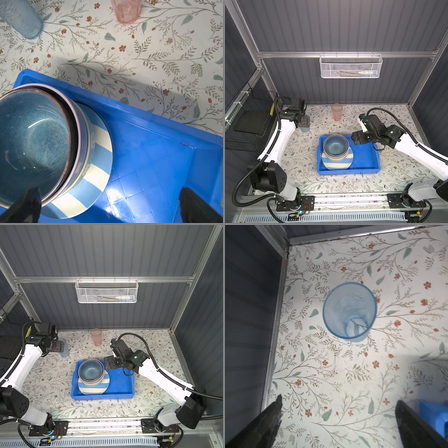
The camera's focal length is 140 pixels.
Which of the dark blue bowl near (24, 141) or the lilac bowl near (82, 131) is nearest the gripper's fingertips?
Closer one's the lilac bowl.
